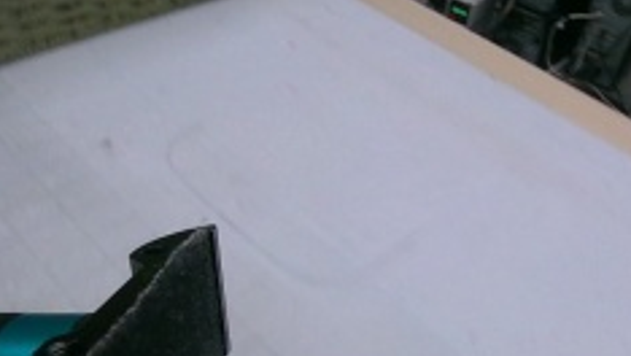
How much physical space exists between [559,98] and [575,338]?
219 millimetres

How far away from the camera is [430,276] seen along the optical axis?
283 mm

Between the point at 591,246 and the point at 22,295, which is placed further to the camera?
the point at 591,246

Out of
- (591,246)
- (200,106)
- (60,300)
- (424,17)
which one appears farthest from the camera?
(424,17)

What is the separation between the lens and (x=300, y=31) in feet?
1.496

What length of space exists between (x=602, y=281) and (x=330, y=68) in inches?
9.15

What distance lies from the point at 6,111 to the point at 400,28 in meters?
0.276

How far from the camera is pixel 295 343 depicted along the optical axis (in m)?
0.253

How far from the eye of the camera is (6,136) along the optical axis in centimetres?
34.9

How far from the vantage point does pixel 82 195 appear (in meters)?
0.317

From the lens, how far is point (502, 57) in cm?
45.9

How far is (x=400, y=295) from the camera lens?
0.899 feet

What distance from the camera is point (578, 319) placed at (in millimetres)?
265

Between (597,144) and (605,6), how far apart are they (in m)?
1.384

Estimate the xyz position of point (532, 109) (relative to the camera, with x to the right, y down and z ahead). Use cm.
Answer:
(15.0, -4.8, 39.5)

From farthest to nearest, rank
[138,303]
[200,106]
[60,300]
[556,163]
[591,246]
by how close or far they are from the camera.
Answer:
[200,106], [556,163], [591,246], [60,300], [138,303]

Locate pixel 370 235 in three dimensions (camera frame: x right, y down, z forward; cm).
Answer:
(2.9, 3.0, 30.2)

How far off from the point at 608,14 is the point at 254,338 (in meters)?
1.609

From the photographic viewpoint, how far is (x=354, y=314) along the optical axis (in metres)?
0.265

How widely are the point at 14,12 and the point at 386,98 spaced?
0.231 metres

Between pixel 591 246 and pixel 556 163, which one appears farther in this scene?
pixel 556 163

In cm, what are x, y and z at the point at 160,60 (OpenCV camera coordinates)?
(-10.0, -7.7, 41.5)

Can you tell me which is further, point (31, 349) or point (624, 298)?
point (624, 298)
